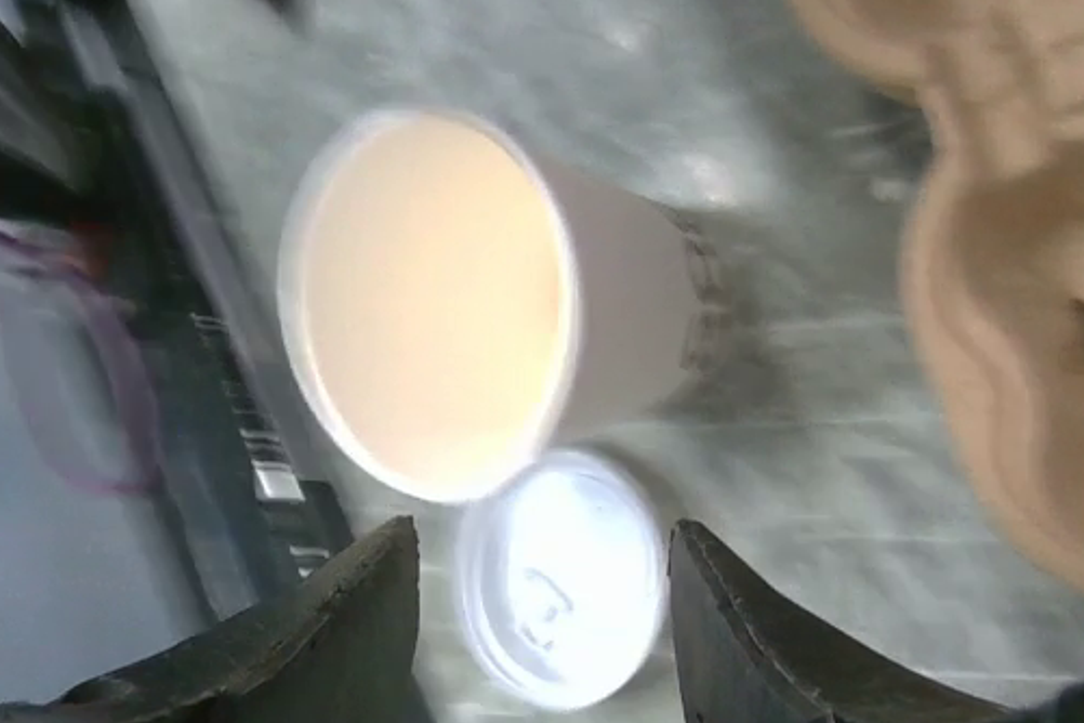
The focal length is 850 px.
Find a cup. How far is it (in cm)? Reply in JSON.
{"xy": [464, 301], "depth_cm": 22.2}
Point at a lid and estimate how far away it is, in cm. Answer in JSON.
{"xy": [561, 555], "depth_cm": 31.8}
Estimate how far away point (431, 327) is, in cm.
22.2
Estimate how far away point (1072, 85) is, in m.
0.151
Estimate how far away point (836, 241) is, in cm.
24.7
